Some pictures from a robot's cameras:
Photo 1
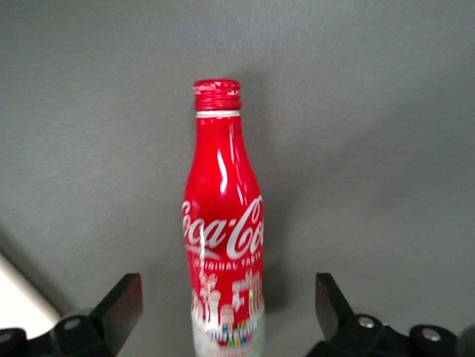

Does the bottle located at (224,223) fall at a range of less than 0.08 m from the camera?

No

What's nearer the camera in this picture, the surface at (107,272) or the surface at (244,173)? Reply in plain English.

I'd say the surface at (244,173).

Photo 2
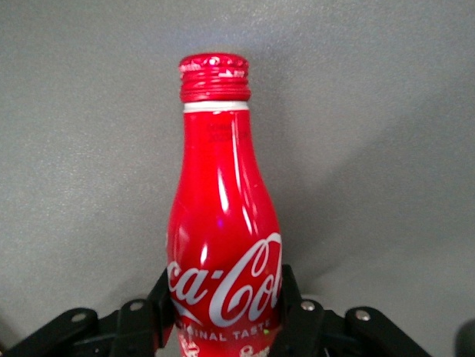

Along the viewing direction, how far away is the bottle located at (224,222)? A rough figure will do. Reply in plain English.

It's 0.11 m away.

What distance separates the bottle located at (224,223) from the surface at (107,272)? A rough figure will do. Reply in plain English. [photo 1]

Around 0.13 m, point to point.

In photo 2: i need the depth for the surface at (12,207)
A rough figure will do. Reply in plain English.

0.16 m.

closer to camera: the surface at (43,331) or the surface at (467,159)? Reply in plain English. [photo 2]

The surface at (43,331), I think.

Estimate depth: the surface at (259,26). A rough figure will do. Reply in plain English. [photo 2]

Maybe 0.14 m.

